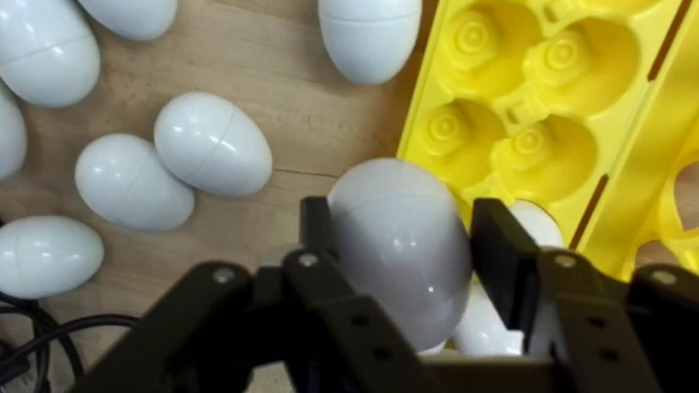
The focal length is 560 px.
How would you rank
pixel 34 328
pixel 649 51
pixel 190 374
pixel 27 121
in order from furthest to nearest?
1. pixel 34 328
2. pixel 27 121
3. pixel 649 51
4. pixel 190 374

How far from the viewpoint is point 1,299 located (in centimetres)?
32.3

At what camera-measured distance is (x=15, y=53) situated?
228mm

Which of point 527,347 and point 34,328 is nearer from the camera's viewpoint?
point 527,347

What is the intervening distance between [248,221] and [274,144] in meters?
0.051

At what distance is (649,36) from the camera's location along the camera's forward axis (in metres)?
0.255

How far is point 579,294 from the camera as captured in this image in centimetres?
11.9

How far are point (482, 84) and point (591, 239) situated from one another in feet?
0.378

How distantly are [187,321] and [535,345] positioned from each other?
76mm

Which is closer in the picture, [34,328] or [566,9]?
[566,9]

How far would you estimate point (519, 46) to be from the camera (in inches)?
10.50

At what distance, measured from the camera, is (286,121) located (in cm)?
29.5

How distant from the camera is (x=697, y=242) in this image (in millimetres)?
289

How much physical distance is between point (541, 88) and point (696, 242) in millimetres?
106

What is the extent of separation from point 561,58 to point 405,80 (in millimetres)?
76

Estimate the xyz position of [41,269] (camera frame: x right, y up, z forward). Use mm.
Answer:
(-162, -39, 285)

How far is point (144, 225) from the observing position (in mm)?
276

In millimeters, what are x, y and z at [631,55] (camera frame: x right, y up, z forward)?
(126, 63, 263)

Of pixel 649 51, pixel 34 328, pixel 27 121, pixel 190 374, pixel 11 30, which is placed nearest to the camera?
pixel 190 374

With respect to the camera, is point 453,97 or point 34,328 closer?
point 453,97

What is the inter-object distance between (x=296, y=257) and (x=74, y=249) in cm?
21.7

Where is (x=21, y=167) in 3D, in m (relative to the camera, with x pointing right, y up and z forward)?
(-0.183, 0.016, 0.300)

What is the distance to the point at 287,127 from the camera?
0.975 ft
